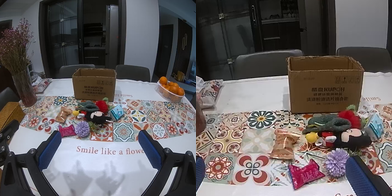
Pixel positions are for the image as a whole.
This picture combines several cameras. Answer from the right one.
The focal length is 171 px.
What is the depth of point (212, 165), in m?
0.417
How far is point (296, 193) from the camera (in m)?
0.332
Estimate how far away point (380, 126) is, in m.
0.424
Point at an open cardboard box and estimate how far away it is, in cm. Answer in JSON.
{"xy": [326, 86], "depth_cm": 49.5}
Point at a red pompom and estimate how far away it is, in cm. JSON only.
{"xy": [350, 117], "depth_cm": 44.2}
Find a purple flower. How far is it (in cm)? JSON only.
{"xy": [337, 158], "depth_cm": 34.1}
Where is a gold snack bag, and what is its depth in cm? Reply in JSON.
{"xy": [284, 145], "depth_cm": 41.5}
